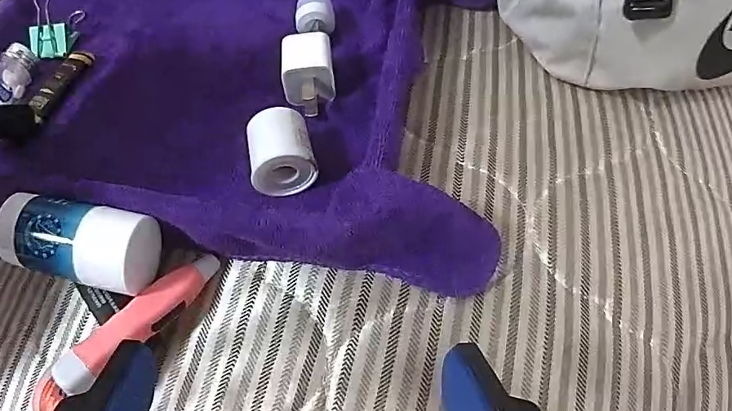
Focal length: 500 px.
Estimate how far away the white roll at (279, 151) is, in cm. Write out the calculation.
Physical size: about 2.8 cm
Edges: (248, 155), (311, 149)
Size in the image = sqrt((311 - 248)^2 + (155 - 149)^2) = 63 px
Depth = focal length * physical size / size in the image = 500 * 2.8 / 63 = 22.2 cm
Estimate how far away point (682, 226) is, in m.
0.19
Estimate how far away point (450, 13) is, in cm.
29.4
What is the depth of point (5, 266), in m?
0.25
